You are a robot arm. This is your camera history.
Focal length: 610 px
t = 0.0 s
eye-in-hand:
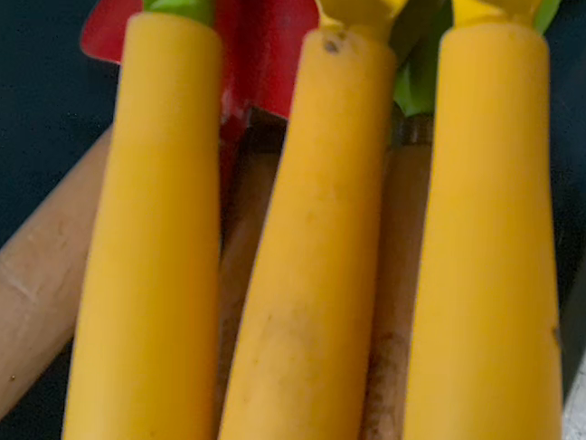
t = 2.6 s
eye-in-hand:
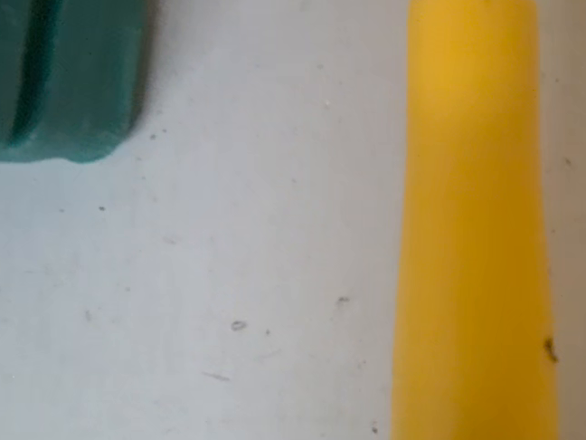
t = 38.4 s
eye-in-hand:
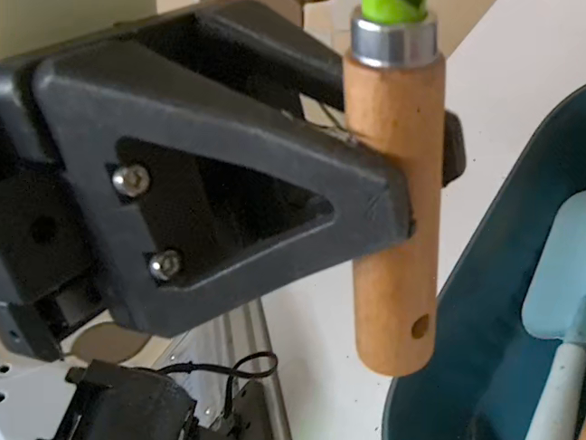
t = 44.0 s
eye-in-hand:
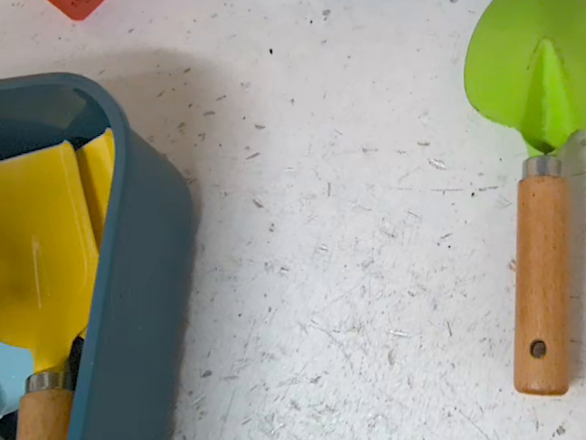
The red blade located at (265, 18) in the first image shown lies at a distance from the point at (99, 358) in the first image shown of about 7.1 cm.
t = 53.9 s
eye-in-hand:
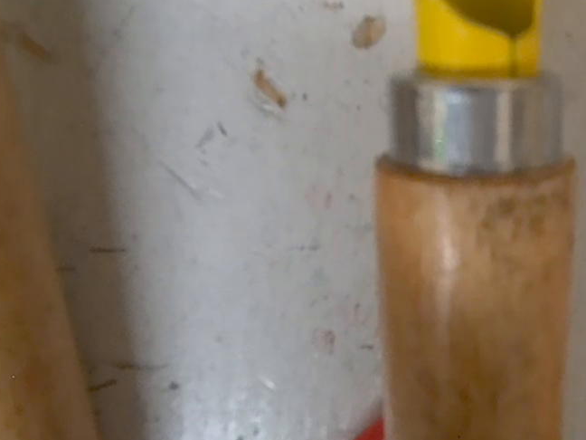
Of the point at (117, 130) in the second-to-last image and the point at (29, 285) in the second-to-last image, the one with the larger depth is the point at (29, 285) in the second-to-last image.
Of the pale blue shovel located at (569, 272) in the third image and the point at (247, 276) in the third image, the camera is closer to the point at (247, 276) in the third image.
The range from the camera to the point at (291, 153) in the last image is 9.5 cm.
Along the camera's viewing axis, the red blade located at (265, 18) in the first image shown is 13.8 cm out.
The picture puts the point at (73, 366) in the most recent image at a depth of 9.3 cm.
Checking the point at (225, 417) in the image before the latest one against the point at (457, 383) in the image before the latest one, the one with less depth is the point at (457, 383) in the image before the latest one.
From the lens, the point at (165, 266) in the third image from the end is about 16.5 cm away.
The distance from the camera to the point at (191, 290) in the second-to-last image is 31.9 cm.
